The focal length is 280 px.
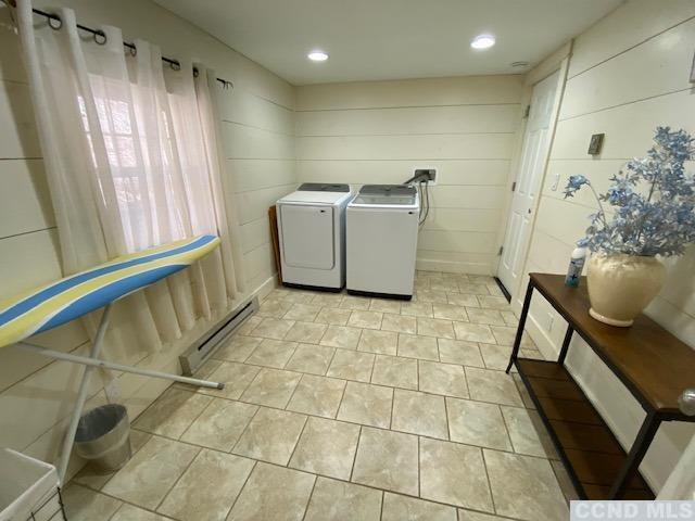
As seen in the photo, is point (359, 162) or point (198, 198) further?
point (359, 162)

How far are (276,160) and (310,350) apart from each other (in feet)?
6.40

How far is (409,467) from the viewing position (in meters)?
1.29

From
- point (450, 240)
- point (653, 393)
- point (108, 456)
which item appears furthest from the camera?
point (450, 240)

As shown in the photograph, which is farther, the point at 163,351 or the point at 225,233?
the point at 225,233

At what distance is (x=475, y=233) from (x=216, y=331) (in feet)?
9.40

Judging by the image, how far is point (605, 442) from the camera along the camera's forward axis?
1.27 meters

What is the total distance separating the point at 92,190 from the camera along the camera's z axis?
1.21 meters

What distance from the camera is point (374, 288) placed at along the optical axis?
283cm

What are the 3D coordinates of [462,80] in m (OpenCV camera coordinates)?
(1.15, -1.80, 2.83)

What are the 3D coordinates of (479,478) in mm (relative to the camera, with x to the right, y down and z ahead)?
(581, 959, 1245)

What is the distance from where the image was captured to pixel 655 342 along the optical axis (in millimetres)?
1037

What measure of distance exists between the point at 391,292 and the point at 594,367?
158cm

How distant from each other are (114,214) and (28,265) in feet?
1.15

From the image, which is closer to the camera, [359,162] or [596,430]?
[596,430]

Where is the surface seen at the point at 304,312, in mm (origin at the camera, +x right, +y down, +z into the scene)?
(-398, 478, 2619)

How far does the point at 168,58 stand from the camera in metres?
1.58

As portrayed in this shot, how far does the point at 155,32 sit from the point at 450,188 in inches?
109

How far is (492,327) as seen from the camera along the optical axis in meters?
2.35

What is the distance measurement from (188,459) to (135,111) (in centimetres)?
171

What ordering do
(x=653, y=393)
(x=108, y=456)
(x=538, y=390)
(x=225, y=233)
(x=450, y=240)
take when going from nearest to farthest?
(x=653, y=393), (x=108, y=456), (x=538, y=390), (x=225, y=233), (x=450, y=240)

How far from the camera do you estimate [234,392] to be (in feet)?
5.63

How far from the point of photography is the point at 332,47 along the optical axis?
212 centimetres
